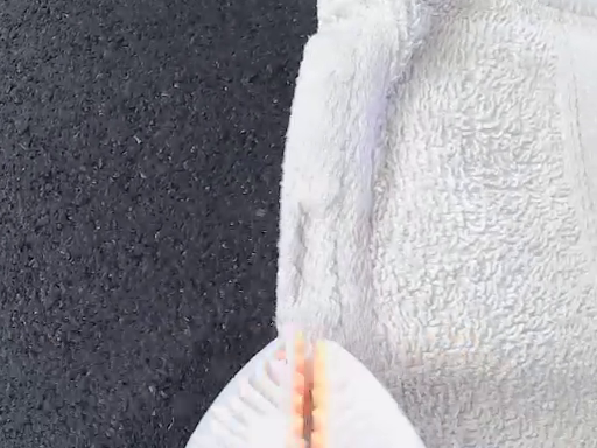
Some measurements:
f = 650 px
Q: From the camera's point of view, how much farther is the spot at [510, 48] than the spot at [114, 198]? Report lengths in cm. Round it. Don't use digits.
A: Two centimetres
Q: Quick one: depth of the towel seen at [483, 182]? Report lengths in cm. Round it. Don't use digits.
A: Fourteen centimetres
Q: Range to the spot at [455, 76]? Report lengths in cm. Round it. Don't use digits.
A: Fourteen centimetres
